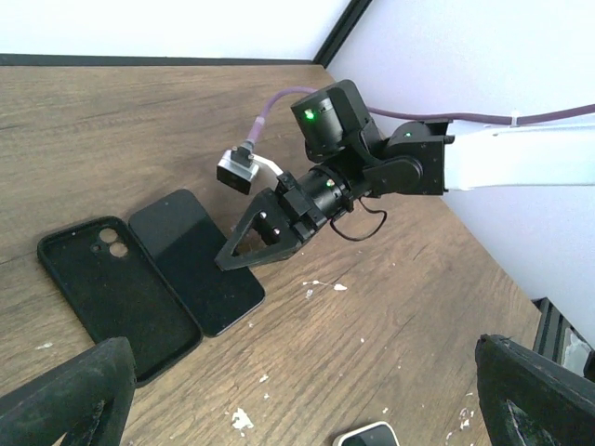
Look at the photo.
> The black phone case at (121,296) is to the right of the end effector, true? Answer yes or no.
no
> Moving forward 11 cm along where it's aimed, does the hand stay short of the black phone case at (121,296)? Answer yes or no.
yes
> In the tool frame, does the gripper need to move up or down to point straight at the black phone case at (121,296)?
down
